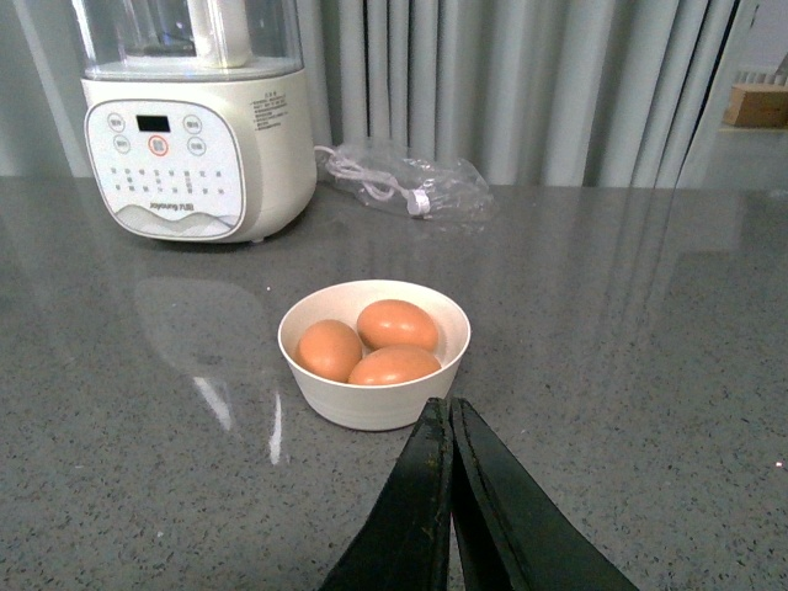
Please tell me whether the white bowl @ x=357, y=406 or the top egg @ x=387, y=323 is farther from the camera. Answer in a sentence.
In terms of distance to the camera, between the white bowl @ x=357, y=406 and the top egg @ x=387, y=323 the larger belongs to the top egg.

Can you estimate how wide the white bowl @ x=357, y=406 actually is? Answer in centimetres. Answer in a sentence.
Side to side, the width of the white bowl @ x=357, y=406 is about 10.9 cm.

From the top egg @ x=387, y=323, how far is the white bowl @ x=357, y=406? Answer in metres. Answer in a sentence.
The actual distance between the top egg @ x=387, y=323 and the white bowl @ x=357, y=406 is close to 0.073 m.

